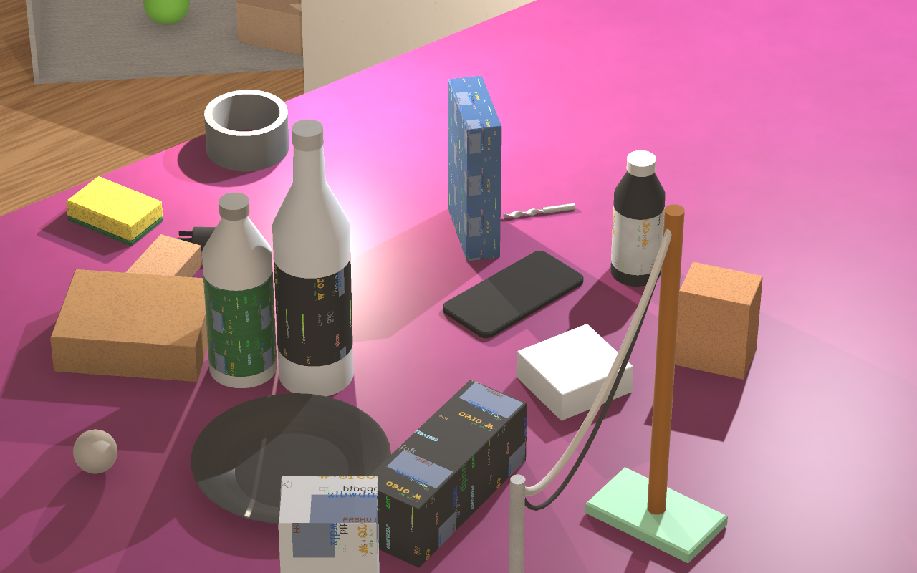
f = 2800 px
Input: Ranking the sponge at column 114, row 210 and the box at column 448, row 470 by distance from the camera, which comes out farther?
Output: The sponge
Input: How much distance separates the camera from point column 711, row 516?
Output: 2.65 meters
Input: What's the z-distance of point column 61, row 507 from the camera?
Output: 2.68 meters
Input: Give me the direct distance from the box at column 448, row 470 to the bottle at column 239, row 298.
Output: 0.30 meters
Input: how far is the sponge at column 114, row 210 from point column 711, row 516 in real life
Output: 0.78 meters
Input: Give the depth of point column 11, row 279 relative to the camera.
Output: 2.97 meters
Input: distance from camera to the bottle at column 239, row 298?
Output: 2.76 meters
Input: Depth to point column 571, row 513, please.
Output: 2.68 meters
